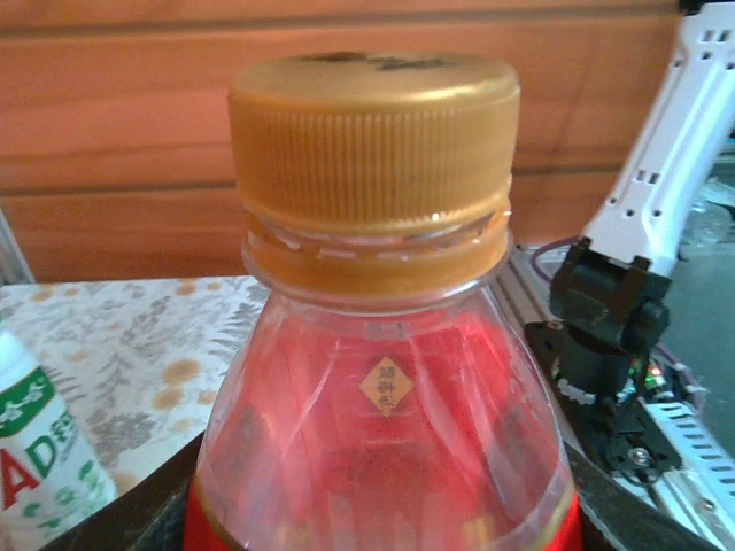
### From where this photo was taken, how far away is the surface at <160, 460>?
389 mm

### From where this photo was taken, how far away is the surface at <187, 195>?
652 mm

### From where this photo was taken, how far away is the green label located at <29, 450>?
270 mm

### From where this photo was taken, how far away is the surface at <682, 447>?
382 mm

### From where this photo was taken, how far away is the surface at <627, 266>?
350 mm

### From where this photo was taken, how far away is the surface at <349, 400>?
62 mm

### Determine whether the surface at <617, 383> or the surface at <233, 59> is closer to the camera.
the surface at <617, 383>

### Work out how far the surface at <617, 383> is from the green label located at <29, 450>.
452 mm

